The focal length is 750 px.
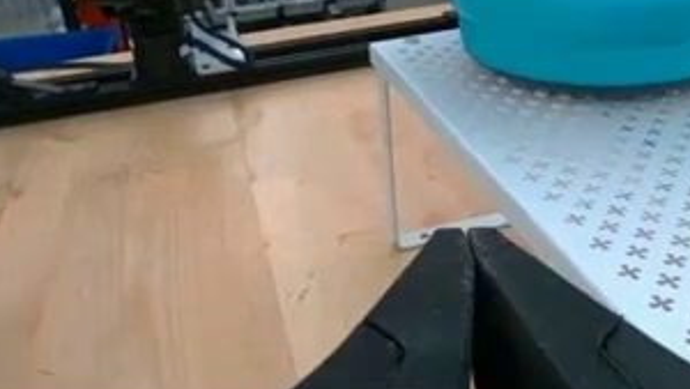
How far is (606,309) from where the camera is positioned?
2.96 inches

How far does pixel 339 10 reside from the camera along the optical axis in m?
2.38

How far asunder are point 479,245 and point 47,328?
1.355ft

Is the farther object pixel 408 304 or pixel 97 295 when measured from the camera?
pixel 97 295

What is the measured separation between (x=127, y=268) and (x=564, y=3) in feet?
1.11

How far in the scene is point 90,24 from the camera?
266.0 cm

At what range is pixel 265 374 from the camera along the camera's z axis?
0.40m

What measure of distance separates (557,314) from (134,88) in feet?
2.36

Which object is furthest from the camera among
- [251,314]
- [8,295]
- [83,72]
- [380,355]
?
[83,72]

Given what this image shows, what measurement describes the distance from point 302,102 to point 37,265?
29.6 cm

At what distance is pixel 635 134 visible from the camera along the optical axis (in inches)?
11.76

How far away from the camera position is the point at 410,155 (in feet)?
1.97

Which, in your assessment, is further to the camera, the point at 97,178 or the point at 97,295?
the point at 97,178

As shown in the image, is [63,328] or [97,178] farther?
[97,178]

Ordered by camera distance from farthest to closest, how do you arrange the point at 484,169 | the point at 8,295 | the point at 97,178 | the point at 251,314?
the point at 97,178 > the point at 8,295 > the point at 251,314 > the point at 484,169

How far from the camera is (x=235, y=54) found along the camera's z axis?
780 mm

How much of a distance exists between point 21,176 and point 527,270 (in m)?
0.62

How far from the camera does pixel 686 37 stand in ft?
0.98

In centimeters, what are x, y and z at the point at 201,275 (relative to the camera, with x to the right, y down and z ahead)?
(-9.1, 5.1, 48.8)

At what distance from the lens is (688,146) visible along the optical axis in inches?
11.21

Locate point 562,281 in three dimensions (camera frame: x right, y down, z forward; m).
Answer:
(0.025, 0.010, 0.085)

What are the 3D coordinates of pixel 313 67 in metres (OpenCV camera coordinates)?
(-0.032, -0.134, 0.781)
